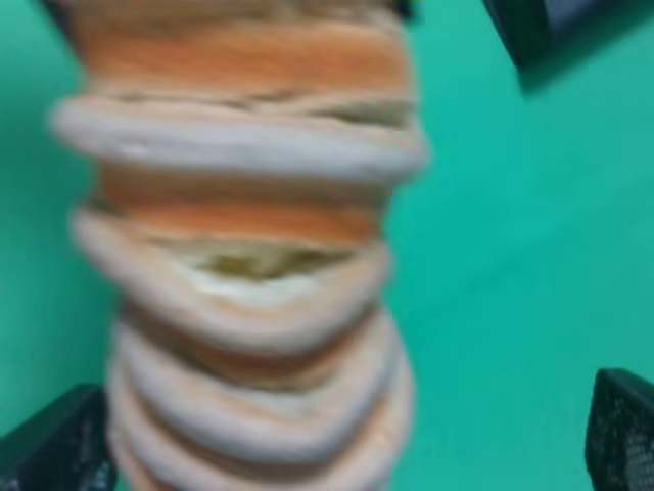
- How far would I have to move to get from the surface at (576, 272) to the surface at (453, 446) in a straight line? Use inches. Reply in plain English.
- Estimated: 4.4 in.
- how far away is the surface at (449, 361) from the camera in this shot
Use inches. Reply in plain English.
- It's roughly 12.8 in from the lens.
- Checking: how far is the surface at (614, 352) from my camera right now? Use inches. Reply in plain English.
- Approximately 13.3 in.
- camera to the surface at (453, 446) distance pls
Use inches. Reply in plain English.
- The surface at (453, 446) sits about 12.7 in away.
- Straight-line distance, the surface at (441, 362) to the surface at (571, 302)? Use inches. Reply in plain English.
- They're about 3.1 in apart.
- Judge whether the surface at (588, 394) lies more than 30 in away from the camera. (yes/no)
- no
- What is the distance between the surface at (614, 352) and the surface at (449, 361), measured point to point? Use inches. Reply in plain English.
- They're about 3.6 in apart.
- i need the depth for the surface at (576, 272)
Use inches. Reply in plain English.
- Maybe 13.2 in.
